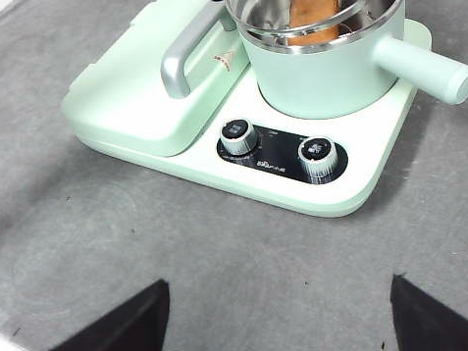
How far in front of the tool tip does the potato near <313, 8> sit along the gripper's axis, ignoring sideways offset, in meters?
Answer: 0.324 m.
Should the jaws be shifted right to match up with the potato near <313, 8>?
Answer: Yes.
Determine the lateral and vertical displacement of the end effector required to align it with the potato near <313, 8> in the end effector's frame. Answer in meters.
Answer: Right 0.032 m, up 0.078 m.
